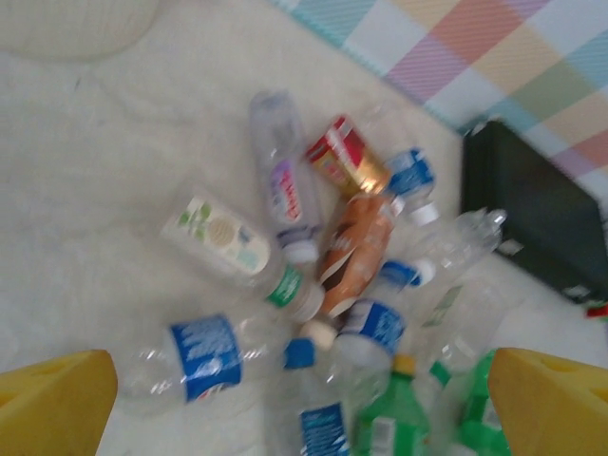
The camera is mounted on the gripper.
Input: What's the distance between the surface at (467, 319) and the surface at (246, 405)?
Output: 25.7 centimeters.
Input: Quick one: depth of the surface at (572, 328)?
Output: 61.5 centimeters.
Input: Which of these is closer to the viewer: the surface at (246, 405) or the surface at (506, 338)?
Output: The surface at (246, 405).
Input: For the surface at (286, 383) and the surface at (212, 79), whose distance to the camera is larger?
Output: The surface at (212, 79).
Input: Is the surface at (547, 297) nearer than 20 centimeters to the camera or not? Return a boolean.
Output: False
